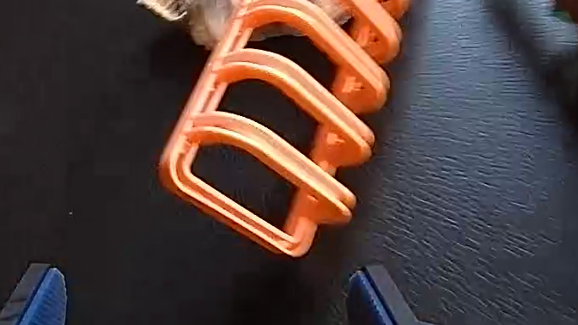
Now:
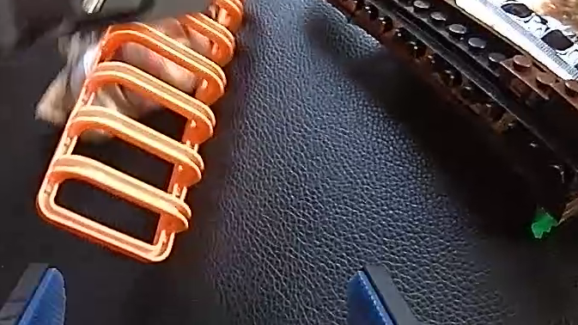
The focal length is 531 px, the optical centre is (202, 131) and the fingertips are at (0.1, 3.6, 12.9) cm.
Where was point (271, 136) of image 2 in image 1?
[438, 124]
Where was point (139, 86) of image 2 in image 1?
[314, 32]
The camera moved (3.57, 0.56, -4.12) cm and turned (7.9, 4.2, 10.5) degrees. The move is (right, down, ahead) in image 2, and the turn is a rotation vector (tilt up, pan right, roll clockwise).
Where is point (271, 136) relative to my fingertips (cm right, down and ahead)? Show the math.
In image 1: (438, 124)
Lens distortion: too large to triangulate
Depth by eye ~ 19.4 cm
Right of the camera = (x - centre x) * depth / focal length = (271 - 202) * 19.4 / 531 = 2.5 cm
Down from the camera = (y - centre y) * depth / focal length = (136 - 131) * 19.4 / 531 = 0.2 cm
Offset = (right, down, depth) - fingertips = (2.5, 0.2, 19.4) - (0.1, 3.6, 12.9) = (2.4, -3.4, 6.5) cm
Between the fingers? no
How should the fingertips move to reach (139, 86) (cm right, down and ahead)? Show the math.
In image 1: (314, 32)
Lens distortion: small
With the camera's turn undone = (314, 32) rotated by (-7.9, -4.2, -10.5) degrees = (260, 92)
Disparity in x = 260 - 139 = 121 px
Pixels from centre = 260 - 202 = 58 px
Depth = (focal length * move right - pixels from centre * move ahead) / disparity = (531 * 3.57 - 58 * (-4.12)) / 121 = (1895.67 - (-238.96)) / 121 = 2134.63 / 121 = 17.6 cm
Right of the camera = (x - centre x) * depth / focal length = (139 - 202) * 17.6 / 531 = -2.1 cm
Down from the camera = (y - centre y) * depth / focal length = (86 - 131) * 17.6 / 531 = -1.5 cm
Offset = (right, down, depth) - fingertips = (-2.1, -1.5, 17.6) - (0.1, 3.6, 12.9) = (-2.2, -5.1, 4.7) cm
Between the fingers? no
